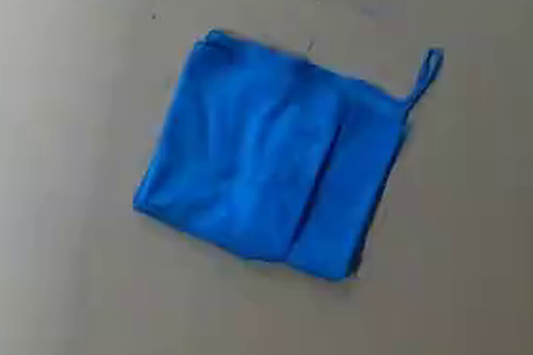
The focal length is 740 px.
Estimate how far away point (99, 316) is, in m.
0.581
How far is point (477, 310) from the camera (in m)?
0.570
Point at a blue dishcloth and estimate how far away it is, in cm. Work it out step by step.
Location: (277, 149)
Endpoints: (176, 87), (388, 172)
Size in pixels = sqrt((388 - 176)^2 + (172 - 87)^2) = 228 px
Physical size ≈ 17.0 cm
Distance = focal length * physical size / size in pixels = 740 * 17.0 / 228 = 55.2 cm
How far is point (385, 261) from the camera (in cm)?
56.6
